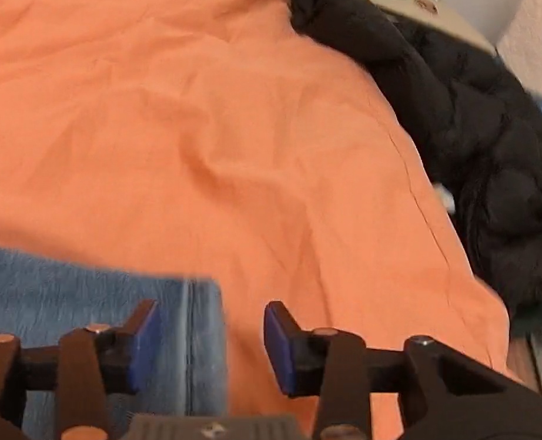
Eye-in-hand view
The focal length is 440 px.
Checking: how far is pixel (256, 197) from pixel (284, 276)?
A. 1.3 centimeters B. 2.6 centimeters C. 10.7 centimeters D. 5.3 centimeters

D

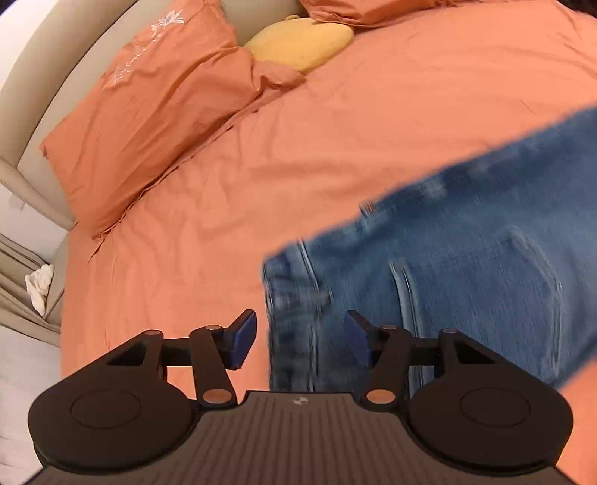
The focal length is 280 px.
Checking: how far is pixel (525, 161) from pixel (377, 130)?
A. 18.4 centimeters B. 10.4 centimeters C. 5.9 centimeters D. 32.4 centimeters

A

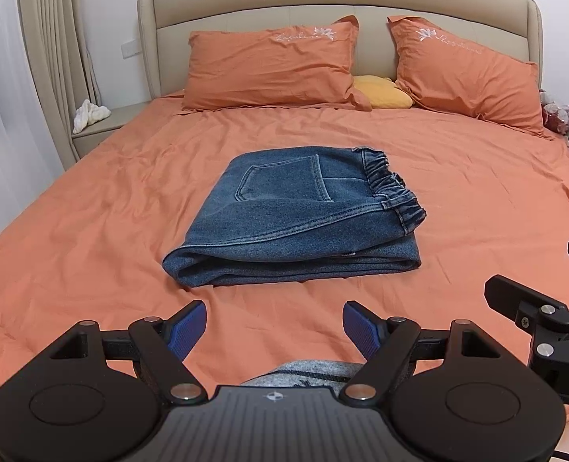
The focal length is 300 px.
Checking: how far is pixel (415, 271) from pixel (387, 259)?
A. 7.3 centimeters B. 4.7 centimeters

B

